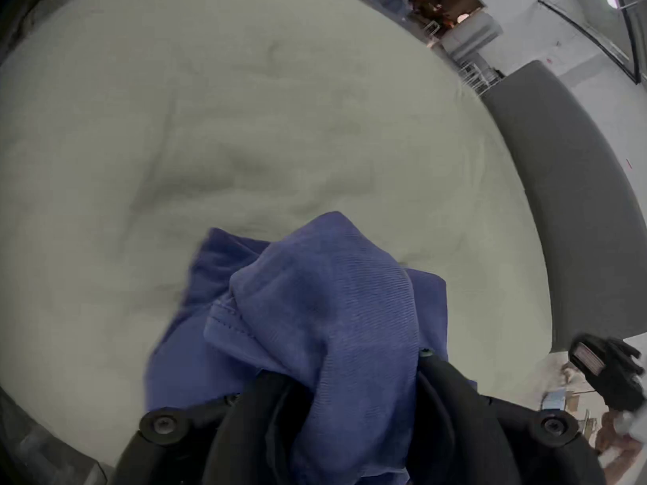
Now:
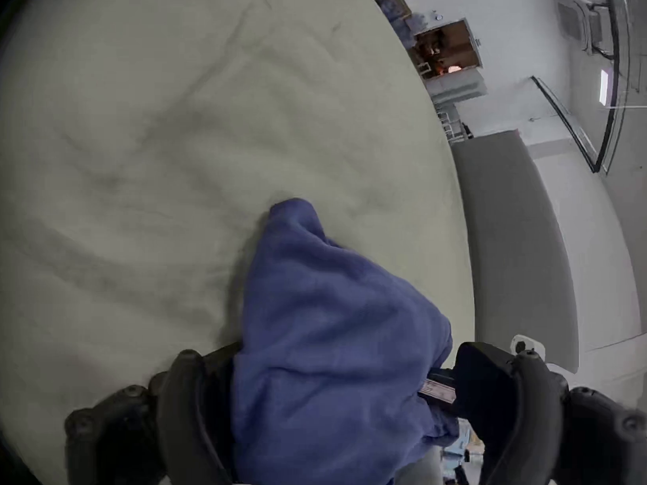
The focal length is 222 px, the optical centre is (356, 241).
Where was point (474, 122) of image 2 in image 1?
[502, 63]
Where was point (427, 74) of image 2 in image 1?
[439, 32]
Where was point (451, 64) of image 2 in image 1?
[458, 14]
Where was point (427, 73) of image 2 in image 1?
[438, 31]
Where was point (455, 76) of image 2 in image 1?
[466, 24]
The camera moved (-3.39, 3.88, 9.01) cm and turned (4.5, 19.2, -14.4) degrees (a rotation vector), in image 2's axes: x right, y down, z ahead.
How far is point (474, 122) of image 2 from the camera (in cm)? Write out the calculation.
In image 1: (502, 63)
Lens distortion: too large to triangulate
Estimated depth: about 613.7 cm
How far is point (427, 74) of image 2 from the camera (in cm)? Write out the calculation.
In image 1: (439, 32)
Lens distortion: too large to triangulate
Estimated depth: about 588.3 cm
